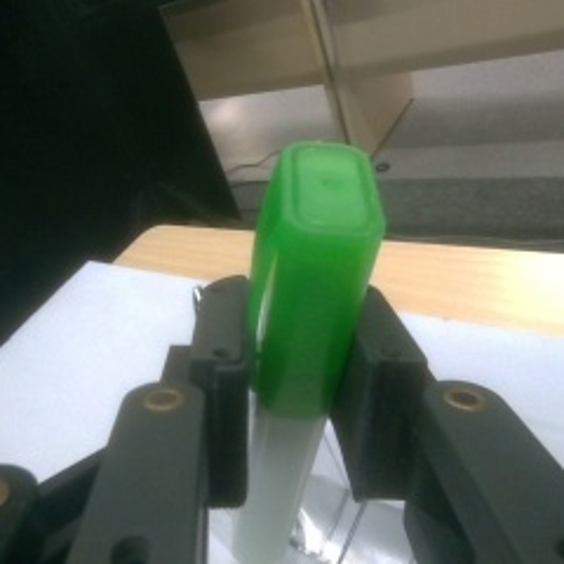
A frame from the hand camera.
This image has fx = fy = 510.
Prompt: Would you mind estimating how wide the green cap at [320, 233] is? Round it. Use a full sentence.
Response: Measured across, the green cap at [320, 233] comes to 2 cm.

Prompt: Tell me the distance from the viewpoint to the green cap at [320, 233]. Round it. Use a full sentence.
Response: The distance from the camera to the green cap at [320, 233] is 7 cm.

